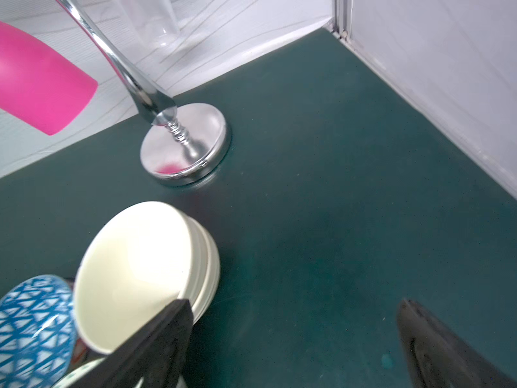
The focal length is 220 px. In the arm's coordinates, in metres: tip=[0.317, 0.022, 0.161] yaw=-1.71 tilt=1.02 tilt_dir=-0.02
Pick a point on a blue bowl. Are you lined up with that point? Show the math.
Blue bowl: pixel (42, 329)
Going straight down, the gripper lands at: (315, 325)
Gap right in the picture ~ -0.243 m
Gap up in the picture ~ -0.007 m
Picture right, in the arm's axes = (cos(yaw), sin(yaw)) = (cos(-1.71), sin(-1.71)) = (-0.139, -0.990)
Picture up, in the arm's axes = (-sin(yaw), cos(yaw)) = (0.990, -0.139)
Move = gap right * picture right + gap up * picture up = -0.243 * (-0.139, -0.990) + (-0.007) * (0.990, -0.139) = (0.027, 0.242) m
New position = tip + move = (0.317, 0.022) + (0.027, 0.242) = (0.344, 0.264) m
Distance to move = sqrt(0.027**2 + 0.242**2) = 0.244 m
Lined up (within 0.02 m)? 0.244 >= 0.02, so no
